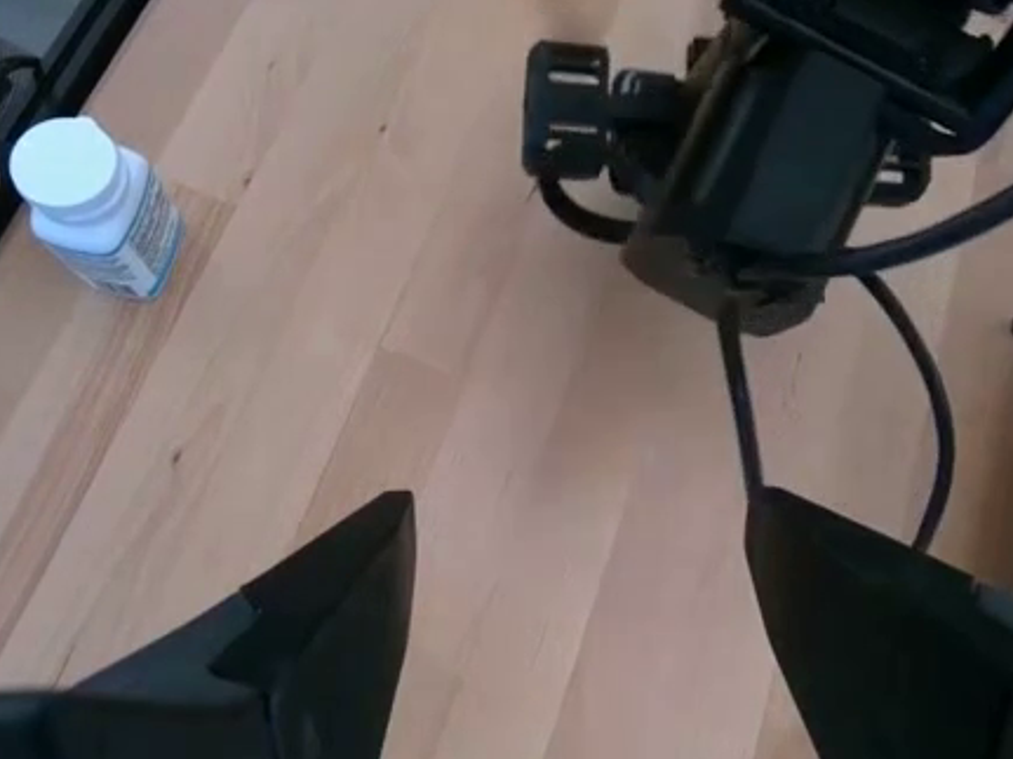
1. In the real world, how wide is the white cap? No need to be exact. Answer in a sentence.
Measured across, the white cap comes to 40 mm.
2. What's the z-distance of the white cap from the camera? No need to be exact. Answer in a sentence.
In this image, the depth of the white cap is roughly 300 mm.
